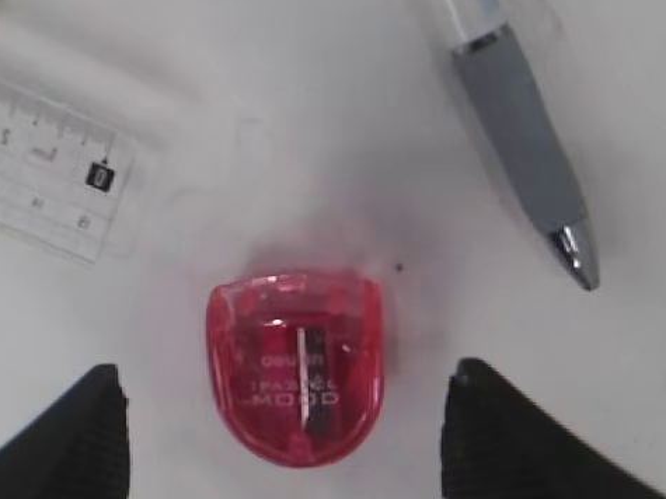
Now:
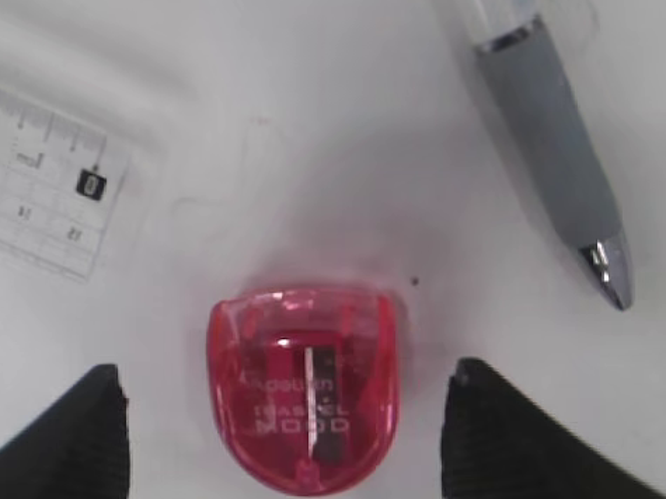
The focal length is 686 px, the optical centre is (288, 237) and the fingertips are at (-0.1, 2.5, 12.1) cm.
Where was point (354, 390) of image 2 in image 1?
[343, 366]
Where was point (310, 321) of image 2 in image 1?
[302, 302]
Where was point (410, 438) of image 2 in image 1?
[397, 414]
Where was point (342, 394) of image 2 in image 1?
[332, 370]
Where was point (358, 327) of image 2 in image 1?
[347, 308]
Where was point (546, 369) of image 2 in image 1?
[520, 348]
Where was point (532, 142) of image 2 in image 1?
[502, 134]
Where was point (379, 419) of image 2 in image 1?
[366, 393]
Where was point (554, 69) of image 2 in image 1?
[521, 68]
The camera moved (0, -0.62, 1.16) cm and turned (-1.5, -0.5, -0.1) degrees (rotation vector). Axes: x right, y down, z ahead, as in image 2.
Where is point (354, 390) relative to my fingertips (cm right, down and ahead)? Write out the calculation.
Same point in image 1: (343, 366)
Lens distortion: small
Without the rotation = (343, 366) rotated by (1.5, 0.5, 0.1) degrees = (349, 348)
Parallax in y = 348 - 390 = -42 px
Pixels from centre = 348 - 237 = 111 px
Depth = (focal length * move down - pixels from centre * move ahead) / parallax = (686 * (-0.62) - 111 * 1.16) / (-42) = (-425.32 - 128.76) / (-42) = -554.08 / (-42) = 13.2 cm
Right of the camera = (x - centre x) * depth / focal length = (354 - 288) * 13.2 / 686 = 1.3 cm
Down from the camera = (y - centre y) * depth / focal length = (390 - 237) * 13.2 / 686 = 2.9 cm
From the fingertips = (right, down, depth) - fingertips = (1.3, 2.9, 13.2) - (-0.1, 2.5, 12.1) = (1.4, 0.4, 1.1) cm
Is that point where the fingertips would close? maybe
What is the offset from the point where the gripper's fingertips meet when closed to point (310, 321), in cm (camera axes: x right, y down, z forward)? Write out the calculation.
Same point in image 1: (302, 302)
Lens distortion: small
Without the rotation = (302, 302) rotated by (1.5, 0.5, 0.1) degrees = (308, 284)
Parallax in y = 284 - 321 = -37 px
Pixels from centre = 284 - 237 = 47 px
Depth = (focal length * move down - pixels from centre * move ahead) / parallax = (686 * (-0.62) - 47 * 1.16) / (-37) = (-425.32 - 54.52) / (-37) = -479.84 / (-37) = 13.0 cm
Right of the camera = (x - centre x) * depth / focal length = (310 - 288) * 13.0 / 686 = 0.4 cm
Down from the camera = (y - centre y) * depth / focal length = (321 - 237) * 13.0 / 686 = 1.6 cm
From the fingertips = (right, down, depth) - fingertips = (0.4, 1.6, 13.0) - (-0.1, 2.5, 12.1) = (0.5, -0.9, 0.9) cm
Is that point where the fingertips would close? maybe
